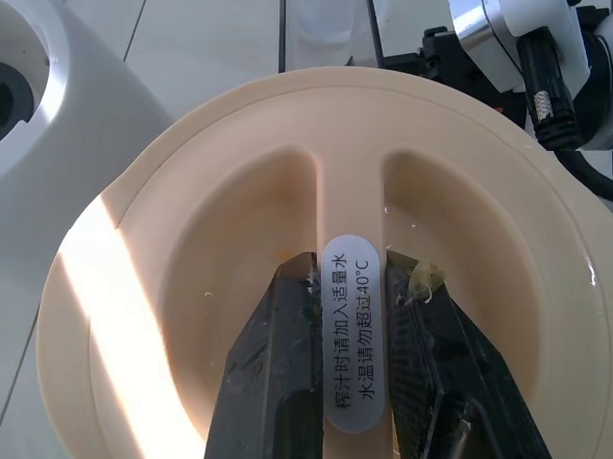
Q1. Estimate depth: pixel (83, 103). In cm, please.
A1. Close to 15.0 cm.

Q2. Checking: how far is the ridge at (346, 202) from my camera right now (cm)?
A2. Its depth is about 9.8 cm.

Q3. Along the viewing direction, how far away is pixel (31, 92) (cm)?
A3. Looks like 16.0 cm.

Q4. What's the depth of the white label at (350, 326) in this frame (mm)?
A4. The depth is 86 mm.

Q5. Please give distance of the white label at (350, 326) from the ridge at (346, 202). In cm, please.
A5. Straight line: 2.9 cm.

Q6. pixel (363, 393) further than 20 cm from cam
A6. No

